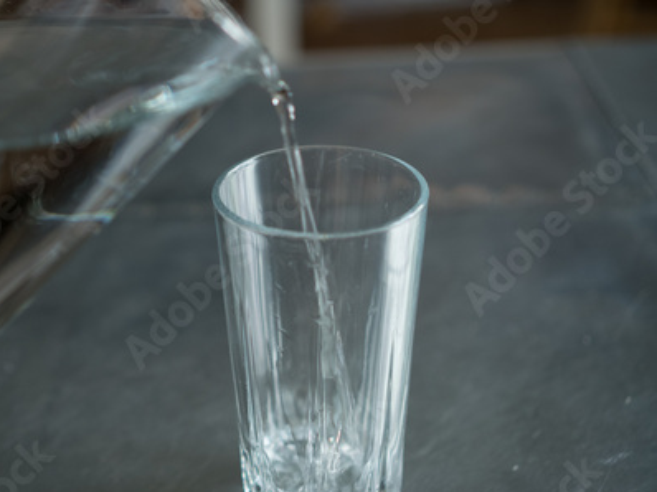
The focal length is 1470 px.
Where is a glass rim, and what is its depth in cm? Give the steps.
Position in the image: (321, 236)
Edge pixels: (213, 200), (428, 195)
Size in pixels = sqrt((428 - 213)**2 + (200 - 195)**2) = 215 px
Real size ~ 7.3 cm
Depth = focal length * real size / size in pixels = 1470 * 7.3 / 215 = 49.9 cm
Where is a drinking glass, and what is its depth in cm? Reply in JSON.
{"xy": [322, 335], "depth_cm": 51.8}
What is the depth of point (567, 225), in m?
0.715
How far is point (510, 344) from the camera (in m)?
0.636
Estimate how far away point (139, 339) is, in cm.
65.1
